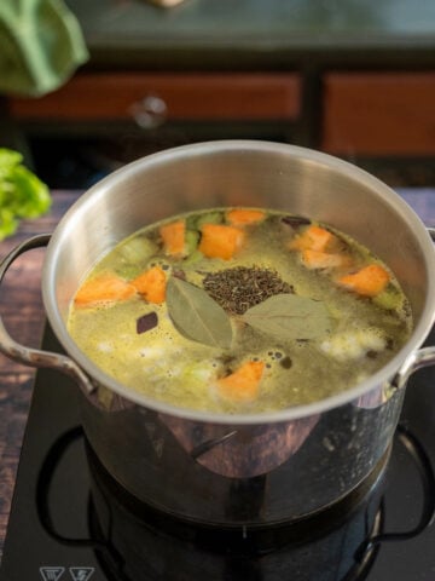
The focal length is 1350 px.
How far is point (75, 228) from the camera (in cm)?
81.7
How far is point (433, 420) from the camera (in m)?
0.843
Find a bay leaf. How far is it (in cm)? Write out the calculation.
Location: (290, 317)
Edge pixels: (243, 315), (332, 321)
Apparent span = √((332 − 243)² + (321 − 315)²) = 89 px
Actual span ≈ 5.5 cm
Distance = focal length × actual span / apparent span = 1350 × 5.5 / 89 = 83.4 cm
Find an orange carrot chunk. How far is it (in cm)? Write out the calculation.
Location: (103, 291)
Edge pixels: (75, 295), (132, 285)
Apparent span = √((132 − 75)² + (295 − 285)²) = 58 px
Actual span ≈ 3.7 cm
Distance = focal length × actual span / apparent span = 1350 × 3.7 / 58 = 86.1 cm
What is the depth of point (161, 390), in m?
0.796
